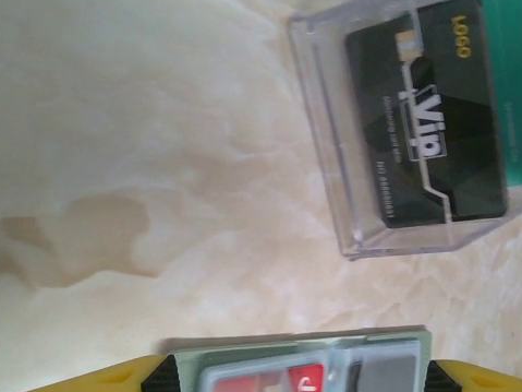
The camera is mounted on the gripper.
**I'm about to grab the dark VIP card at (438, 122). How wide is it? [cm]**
5.4

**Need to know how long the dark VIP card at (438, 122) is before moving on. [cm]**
8.2

